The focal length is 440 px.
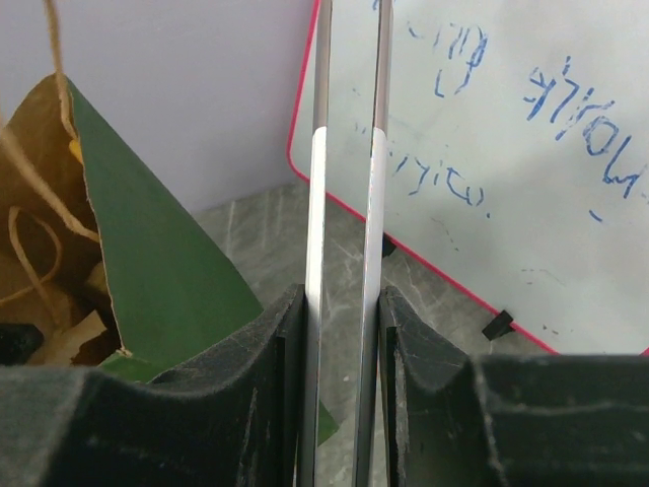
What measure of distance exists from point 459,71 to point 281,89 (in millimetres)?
207

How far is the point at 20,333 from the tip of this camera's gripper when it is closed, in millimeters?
221

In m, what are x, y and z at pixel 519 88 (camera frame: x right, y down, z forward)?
(0.152, -0.120, 0.328)

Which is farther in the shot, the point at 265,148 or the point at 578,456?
the point at 265,148

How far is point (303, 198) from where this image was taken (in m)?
0.57

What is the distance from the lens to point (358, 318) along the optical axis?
467 mm

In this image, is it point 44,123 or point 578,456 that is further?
point 44,123

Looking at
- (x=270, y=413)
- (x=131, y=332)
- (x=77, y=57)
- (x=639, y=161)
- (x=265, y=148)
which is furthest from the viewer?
(x=265, y=148)

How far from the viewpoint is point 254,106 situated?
1.616 feet

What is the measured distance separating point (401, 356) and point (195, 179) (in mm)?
504

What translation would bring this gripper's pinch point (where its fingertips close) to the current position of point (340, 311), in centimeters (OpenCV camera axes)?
(1.1, 5.6, 32.5)

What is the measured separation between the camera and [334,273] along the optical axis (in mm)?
502

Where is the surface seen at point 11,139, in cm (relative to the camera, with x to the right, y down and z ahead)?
(-19.3, -6.4, 28.7)

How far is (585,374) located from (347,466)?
0.40m

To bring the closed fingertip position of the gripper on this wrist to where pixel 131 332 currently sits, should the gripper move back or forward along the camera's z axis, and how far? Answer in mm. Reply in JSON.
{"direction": "forward", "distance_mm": 32}

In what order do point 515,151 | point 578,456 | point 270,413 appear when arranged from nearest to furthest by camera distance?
point 578,456 → point 270,413 → point 515,151

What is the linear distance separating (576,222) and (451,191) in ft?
0.37

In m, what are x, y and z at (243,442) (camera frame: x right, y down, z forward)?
(-0.012, 0.029, 0.066)

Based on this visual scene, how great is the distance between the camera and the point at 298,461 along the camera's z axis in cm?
11.8

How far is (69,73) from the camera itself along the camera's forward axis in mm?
410

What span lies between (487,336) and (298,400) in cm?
34.9

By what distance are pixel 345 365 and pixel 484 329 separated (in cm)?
14.3

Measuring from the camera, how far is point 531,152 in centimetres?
34.1

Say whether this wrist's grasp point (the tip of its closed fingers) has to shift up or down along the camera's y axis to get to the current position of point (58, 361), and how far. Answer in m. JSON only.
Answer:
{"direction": "down", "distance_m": 0.052}

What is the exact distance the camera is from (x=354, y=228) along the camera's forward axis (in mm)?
532

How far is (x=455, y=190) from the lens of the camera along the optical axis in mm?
401

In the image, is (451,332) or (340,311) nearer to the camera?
(451,332)
